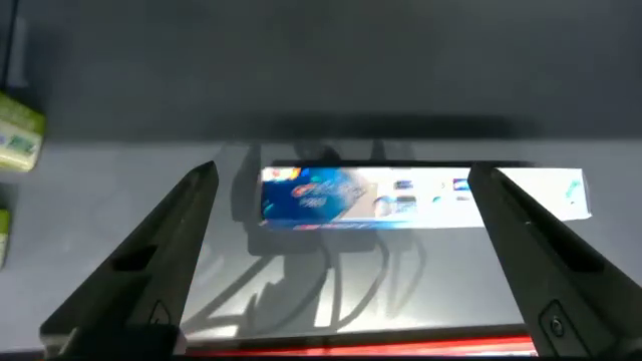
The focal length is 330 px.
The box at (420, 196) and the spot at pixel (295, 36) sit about 6 inches from each other.
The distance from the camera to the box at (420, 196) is 8 inches.
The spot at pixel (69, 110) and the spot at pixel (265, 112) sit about 5 inches from each other.
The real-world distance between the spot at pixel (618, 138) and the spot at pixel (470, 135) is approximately 4 inches.
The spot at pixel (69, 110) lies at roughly 9 inches from the camera.
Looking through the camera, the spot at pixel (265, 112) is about 9 inches away.
